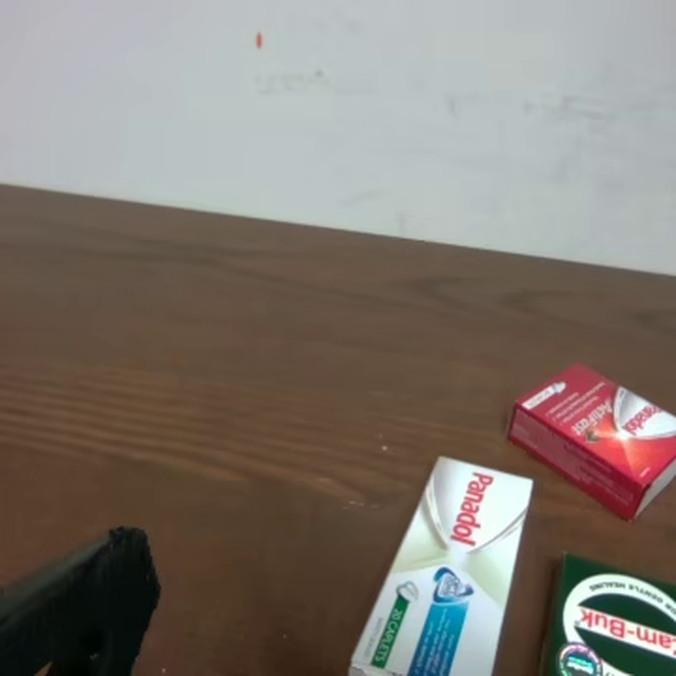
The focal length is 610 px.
### Tell me the name of whichever is farther from the gripper's fingertips, the small dark green cardboard box at [631, 628] or the red Panadol box at [601, 434].
The red Panadol box.

### Is the red Panadol box at [601, 434] to the right of the white Panadol box at [430, 637] or to the left of it, in the image?
Right.

### In the image, should the white Panadol box at [430, 637] move up or down to reach the red Panadol box at [601, 434]?
Up.

### Would going 5 centimeters forward take the gripper's fingertips beyond the white Panadol box at [430, 637]? (yes/no)
No.

